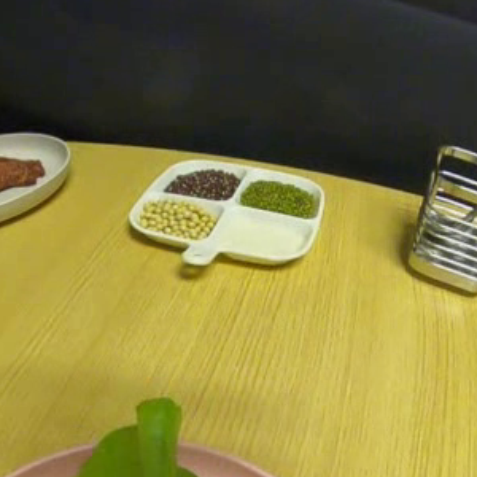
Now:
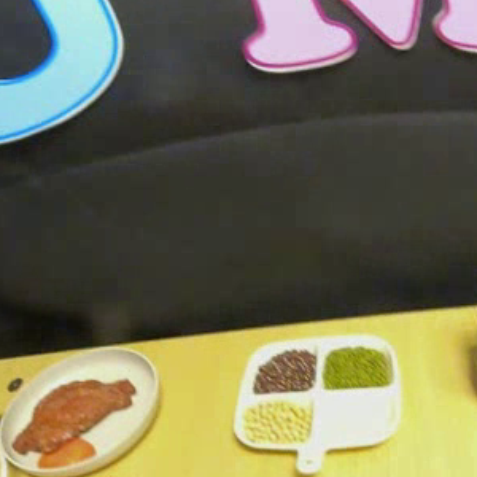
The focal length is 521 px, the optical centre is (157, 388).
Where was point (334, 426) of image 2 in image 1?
[236, 236]
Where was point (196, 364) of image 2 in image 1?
[115, 163]
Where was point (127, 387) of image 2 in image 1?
[36, 166]
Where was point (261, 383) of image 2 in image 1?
[174, 187]
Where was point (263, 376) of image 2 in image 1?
[179, 182]
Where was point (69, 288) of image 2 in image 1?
[17, 82]
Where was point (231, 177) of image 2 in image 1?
[218, 4]
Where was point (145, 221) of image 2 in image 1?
[116, 28]
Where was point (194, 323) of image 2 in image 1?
[130, 140]
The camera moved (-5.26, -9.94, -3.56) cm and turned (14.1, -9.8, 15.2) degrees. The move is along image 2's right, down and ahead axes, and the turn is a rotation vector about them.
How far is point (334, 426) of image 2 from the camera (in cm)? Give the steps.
Match in image 1: (236, 236)
Lens distortion: too large to triangulate
Depth by eye ≈ 45.4 cm
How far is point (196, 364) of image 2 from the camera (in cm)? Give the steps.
Match in image 1: (115, 163)
Lens distortion: too large to triangulate
Depth by eye ≈ 64.2 cm
